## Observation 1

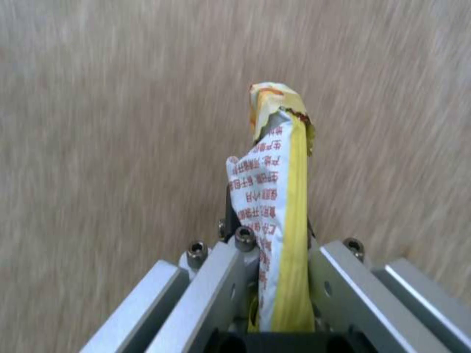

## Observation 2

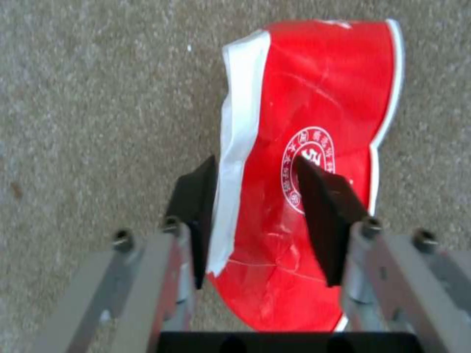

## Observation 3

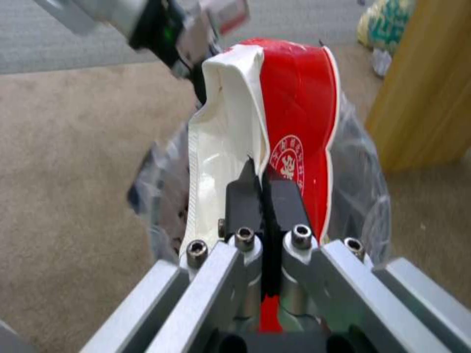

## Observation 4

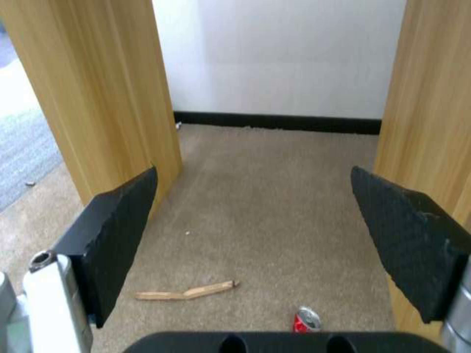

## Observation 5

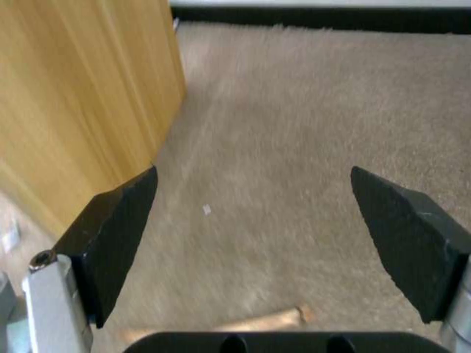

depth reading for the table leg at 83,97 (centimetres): 33.5
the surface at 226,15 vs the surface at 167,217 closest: surface at 167,217
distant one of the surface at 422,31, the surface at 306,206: surface at 422,31
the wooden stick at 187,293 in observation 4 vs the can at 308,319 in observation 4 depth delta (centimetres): 9.4
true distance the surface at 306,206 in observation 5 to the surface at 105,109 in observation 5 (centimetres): 35.1
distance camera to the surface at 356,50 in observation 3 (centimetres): 109.7
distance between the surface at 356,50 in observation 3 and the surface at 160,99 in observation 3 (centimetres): 89.6
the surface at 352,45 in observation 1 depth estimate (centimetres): 16.8
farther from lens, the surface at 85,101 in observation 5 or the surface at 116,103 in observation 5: surface at 116,103 in observation 5
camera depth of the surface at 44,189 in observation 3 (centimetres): 66.7
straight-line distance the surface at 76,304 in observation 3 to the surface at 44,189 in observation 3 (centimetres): 30.4
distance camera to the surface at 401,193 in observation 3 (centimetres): 67.8
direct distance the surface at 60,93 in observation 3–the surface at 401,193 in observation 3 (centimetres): 118.3
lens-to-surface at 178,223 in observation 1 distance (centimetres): 14.0
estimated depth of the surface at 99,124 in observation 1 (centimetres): 16.5
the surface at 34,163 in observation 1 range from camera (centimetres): 15.5
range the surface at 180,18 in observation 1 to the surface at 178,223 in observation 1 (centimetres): 12.5
